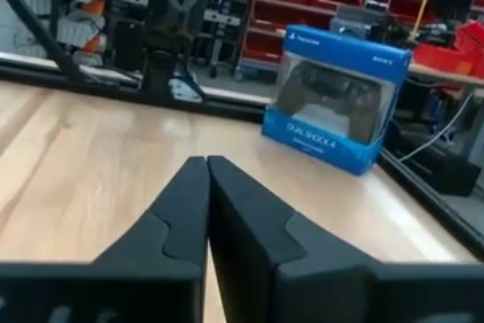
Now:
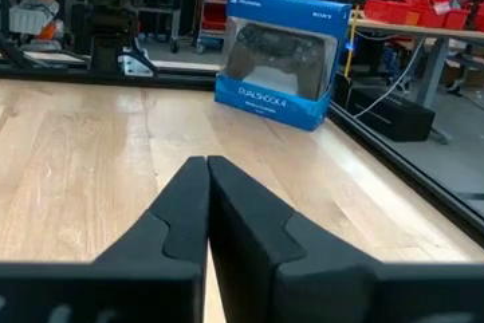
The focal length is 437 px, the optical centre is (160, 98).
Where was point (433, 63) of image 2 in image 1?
[483, 116]
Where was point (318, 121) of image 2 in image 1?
[366, 166]
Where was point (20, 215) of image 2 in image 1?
[72, 227]
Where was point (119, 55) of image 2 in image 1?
[170, 78]
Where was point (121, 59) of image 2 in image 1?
[171, 82]
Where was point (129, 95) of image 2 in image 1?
[176, 119]
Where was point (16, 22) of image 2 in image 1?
[63, 33]
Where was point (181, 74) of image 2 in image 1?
[229, 103]
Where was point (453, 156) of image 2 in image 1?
out of view
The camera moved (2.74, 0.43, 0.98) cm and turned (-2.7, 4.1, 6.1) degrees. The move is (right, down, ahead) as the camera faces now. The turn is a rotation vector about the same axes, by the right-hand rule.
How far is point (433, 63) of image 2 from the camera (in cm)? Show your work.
Match in image 1: (483, 116)
Lens distortion: small
With the camera's turn undone = (483, 116) rotated by (2.7, -4.1, -6.1) degrees = (436, 64)
Parallax in x = 436 - 433 = 3 px, too small to triangulate
Depth ≈ 279.1 cm
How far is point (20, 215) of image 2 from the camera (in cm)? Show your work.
Match in image 1: (72, 227)
Lens distortion: small
With the camera's turn undone = (72, 227) rotated by (2.7, -4.1, -6.1) degrees = (54, 217)
Parallax in x = 54 - 20 = 34 px
Pixels from centre = 54 - 160 = -106 px
Depth = (focal length · move right - pixels from centre · move ahead) / parallax = (437 · 2.74 - (-106) · 0.98) / 34 = (1197.38 - (-103.88)) / 34 = 1301.26 / 34 = 38.3 cm
